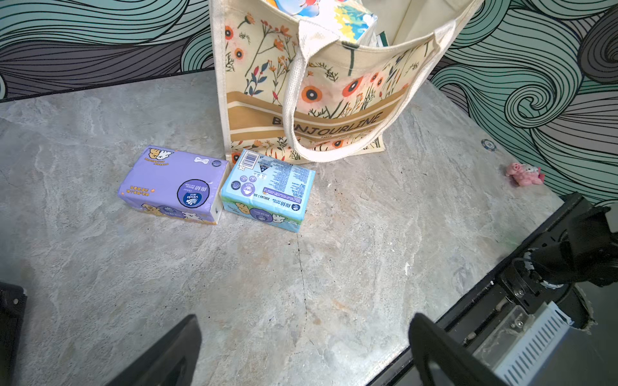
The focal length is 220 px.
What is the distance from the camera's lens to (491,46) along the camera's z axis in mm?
610

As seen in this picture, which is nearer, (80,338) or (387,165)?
(80,338)

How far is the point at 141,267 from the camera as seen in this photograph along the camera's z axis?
32.6cm

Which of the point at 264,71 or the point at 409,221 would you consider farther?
the point at 409,221

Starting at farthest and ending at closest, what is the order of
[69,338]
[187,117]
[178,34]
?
[178,34], [187,117], [69,338]

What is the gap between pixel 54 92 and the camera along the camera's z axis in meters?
0.47

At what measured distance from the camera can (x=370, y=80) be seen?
0.28 m

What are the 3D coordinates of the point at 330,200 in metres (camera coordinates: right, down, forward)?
(0.050, 0.006, 0.430)

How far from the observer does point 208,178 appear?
0.35 metres

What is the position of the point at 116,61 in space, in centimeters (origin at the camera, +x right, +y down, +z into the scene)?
(-43.6, -29.4, 49.9)

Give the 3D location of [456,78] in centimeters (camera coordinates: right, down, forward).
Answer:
(48.9, -35.8, 69.4)

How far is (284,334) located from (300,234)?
14.6 centimetres

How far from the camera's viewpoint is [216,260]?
34.6 centimetres

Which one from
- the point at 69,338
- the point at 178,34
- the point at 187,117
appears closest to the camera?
the point at 69,338

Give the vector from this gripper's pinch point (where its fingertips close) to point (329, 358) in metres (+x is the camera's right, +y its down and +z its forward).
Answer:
(0.035, 0.164, 0.212)

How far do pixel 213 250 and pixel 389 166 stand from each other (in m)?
0.40

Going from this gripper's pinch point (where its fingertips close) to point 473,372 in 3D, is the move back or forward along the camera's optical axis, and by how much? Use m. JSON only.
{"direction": "back", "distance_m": 0.033}

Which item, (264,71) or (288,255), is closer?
(264,71)

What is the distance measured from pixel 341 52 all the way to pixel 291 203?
0.20 metres

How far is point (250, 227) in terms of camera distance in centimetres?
38.0

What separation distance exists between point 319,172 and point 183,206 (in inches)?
10.17

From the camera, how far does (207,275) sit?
0.33m

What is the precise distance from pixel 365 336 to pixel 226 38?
0.42 metres

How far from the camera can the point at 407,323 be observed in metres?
0.34

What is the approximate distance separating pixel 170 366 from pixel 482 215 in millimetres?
592

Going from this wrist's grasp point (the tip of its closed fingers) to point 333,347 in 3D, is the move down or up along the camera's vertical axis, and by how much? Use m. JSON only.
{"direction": "down", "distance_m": 0.154}

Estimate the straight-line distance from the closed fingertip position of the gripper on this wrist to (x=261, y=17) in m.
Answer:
0.26
